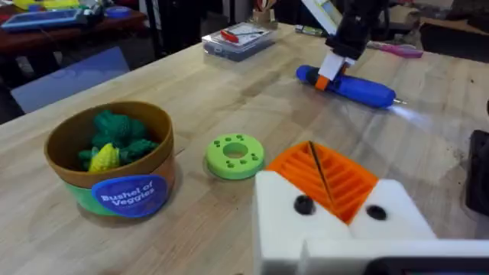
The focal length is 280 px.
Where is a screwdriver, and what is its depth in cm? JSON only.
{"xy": [365, 92], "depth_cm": 55.1}
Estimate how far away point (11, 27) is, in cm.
119.2
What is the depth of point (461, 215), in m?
0.352
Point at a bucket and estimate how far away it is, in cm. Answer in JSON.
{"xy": [126, 191], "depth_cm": 29.2}
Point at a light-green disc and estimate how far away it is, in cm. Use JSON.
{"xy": [234, 153], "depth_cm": 43.6}
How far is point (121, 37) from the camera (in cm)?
330.7
